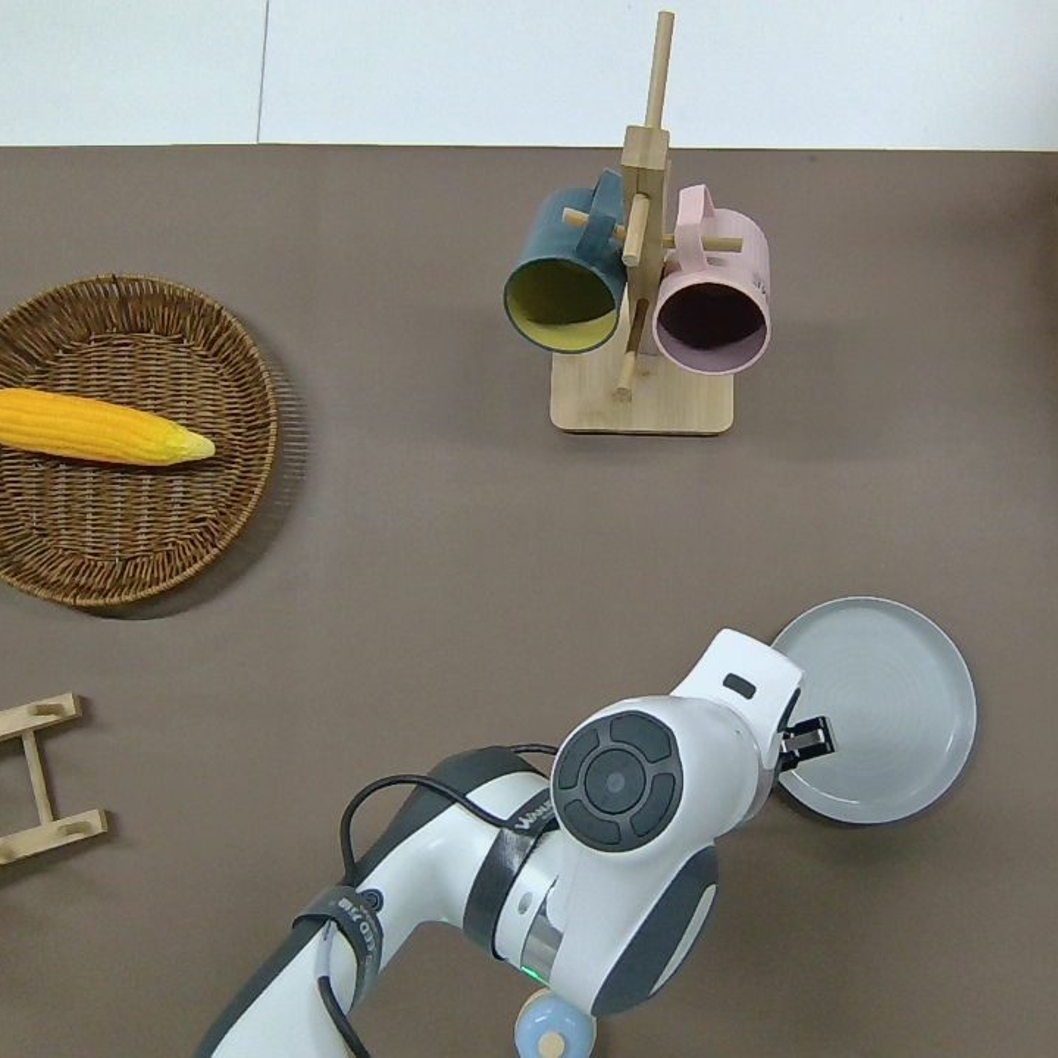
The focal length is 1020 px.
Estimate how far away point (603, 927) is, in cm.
52.4
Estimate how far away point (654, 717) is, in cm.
52.6
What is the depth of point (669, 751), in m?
0.512
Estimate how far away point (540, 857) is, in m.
0.554
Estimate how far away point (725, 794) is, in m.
0.555
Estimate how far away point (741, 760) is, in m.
0.600
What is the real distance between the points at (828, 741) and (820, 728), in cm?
1.1
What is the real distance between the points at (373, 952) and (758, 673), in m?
0.274
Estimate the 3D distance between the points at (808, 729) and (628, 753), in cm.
25.7
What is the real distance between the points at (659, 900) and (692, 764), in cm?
7.8
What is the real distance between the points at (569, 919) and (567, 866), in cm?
3.1
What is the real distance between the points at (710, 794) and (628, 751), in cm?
5.3
